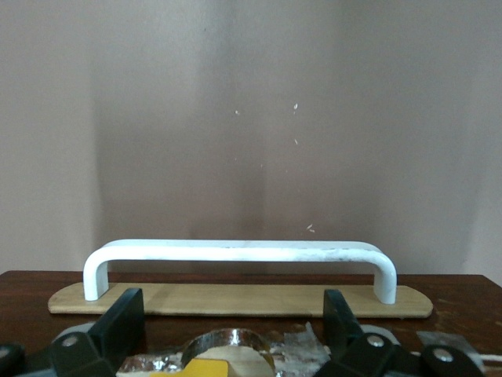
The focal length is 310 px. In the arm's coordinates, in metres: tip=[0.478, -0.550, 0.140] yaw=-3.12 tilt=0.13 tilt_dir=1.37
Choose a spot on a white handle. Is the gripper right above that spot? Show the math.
White handle: pixel (122, 249)
Where the gripper would land: (247, 220)
Error right in the image ≈ -0.068 m
Error up in the image ≈ 0.024 m (as if seen from straight overhead; perspective puts the point's pixel below the landing spot)
Image right, in the arm's axes = (cos(yaw), sin(yaw)) = (cos(-3.12), sin(-3.12)) = (-1.000, -0.022)
Image up, in the arm's axes = (-sin(yaw), cos(yaw)) = (0.022, -1.000)
Move = error right × image right + error up × image up = -0.068 × (-1.000, -0.022) + 0.024 × (0.022, -1.000) = (0.069, -0.023) m
New position = tip + move = (0.478, -0.550) + (0.069, -0.023) = (0.547, -0.573) m
Distance to move = √(0.069² + (-0.023)²) = 0.073 m
Lined up (within 0.02 m)? 0.073 ≥ 0.02, so no
